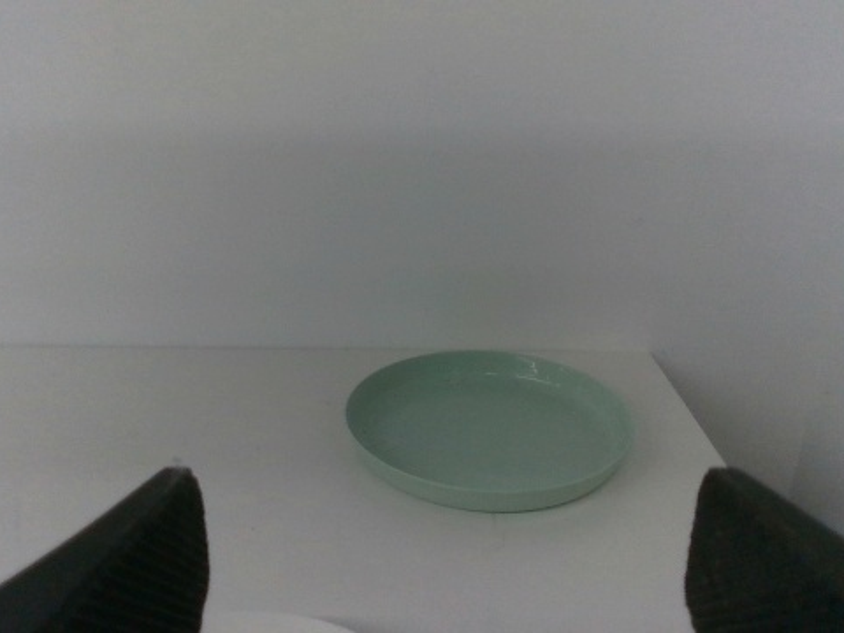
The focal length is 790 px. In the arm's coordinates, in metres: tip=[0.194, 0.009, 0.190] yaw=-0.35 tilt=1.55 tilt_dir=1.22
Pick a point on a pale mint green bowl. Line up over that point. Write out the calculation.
Pale mint green bowl: at (489, 429)
Going straight down, the gripper lands: below the image
Offset right in the image ≈ 0.058 m
Offset up in the image ≈ 0.382 m
Image right, in the arm's axes = (cos(yaw), sin(yaw)) = (cos(-0.35), sin(-0.35)) = (0.939, -0.343)
Image up, in the arm's axes = (-sin(yaw), cos(yaw)) = (0.343, 0.939)
Move = offset right * image right + offset up * image up = 0.058 * (0.939, -0.343) + 0.382 * (0.343, 0.939) = (0.185, 0.339) m
Goal = tip + move = (0.194, 0.009) + (0.185, 0.339) = (0.379, 0.348) m
Distance to move = sqrt(0.185^2 + 0.339^2) = 0.386 m
Lined up before moving (within 0.02 m)? 0.386 >= 0.02, so no
